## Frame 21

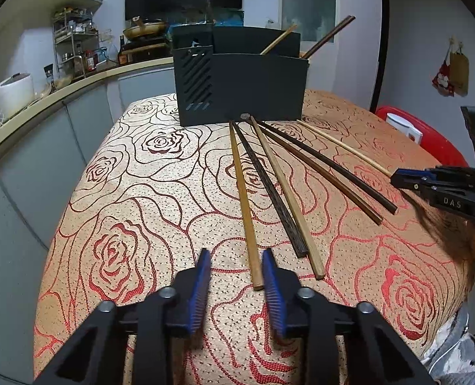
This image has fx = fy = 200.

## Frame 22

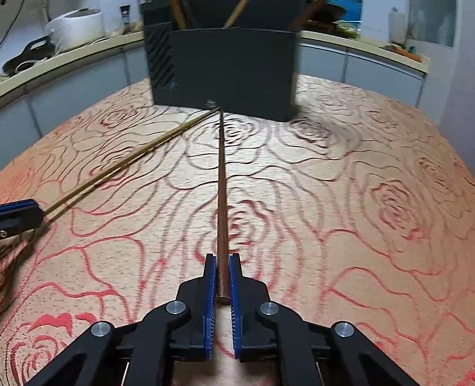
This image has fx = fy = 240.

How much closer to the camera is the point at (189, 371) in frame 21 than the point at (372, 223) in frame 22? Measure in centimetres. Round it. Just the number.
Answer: 9
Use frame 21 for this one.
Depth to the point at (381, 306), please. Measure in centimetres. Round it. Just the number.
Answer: 10
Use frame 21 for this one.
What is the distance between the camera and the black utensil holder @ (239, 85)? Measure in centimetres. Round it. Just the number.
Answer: 28
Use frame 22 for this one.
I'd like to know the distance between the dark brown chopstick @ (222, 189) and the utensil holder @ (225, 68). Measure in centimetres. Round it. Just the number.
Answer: 17
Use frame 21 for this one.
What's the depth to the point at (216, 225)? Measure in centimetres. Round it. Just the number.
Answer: 15
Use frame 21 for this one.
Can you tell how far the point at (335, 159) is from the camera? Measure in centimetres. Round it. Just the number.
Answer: 24
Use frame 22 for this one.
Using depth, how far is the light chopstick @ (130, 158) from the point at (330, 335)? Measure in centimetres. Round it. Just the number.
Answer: 22
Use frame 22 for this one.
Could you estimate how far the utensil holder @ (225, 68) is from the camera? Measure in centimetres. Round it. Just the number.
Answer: 27
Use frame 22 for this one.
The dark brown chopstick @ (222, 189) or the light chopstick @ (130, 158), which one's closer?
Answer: dark brown chopstick
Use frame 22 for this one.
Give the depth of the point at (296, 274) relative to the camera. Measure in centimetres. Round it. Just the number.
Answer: 13
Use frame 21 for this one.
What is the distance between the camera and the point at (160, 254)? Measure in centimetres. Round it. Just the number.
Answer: 13
